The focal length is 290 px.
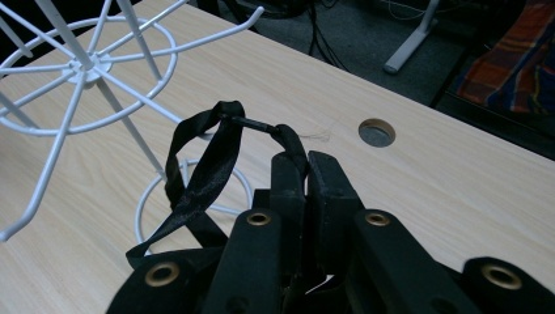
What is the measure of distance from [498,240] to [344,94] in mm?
260

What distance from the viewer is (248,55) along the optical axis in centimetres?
48.3

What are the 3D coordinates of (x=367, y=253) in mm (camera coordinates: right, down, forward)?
(20, 21, 63)

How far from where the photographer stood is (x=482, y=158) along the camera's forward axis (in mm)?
361

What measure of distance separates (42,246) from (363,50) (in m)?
1.579

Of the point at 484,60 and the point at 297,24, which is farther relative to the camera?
the point at 297,24

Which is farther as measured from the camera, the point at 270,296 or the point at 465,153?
the point at 465,153

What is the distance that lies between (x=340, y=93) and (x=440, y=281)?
40.3 cm

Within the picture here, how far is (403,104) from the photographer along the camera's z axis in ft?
1.371

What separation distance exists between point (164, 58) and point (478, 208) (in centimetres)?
50.9

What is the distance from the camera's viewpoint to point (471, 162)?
35.8 cm

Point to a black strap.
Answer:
(211,162)

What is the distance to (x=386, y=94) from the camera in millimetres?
430

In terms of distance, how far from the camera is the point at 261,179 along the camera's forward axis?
352mm

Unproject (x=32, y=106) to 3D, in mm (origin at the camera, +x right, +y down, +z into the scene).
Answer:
(-374, -77, 431)

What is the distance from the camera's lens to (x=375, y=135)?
395 millimetres

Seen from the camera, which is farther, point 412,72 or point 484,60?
point 412,72

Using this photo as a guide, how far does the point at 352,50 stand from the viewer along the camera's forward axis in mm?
1543
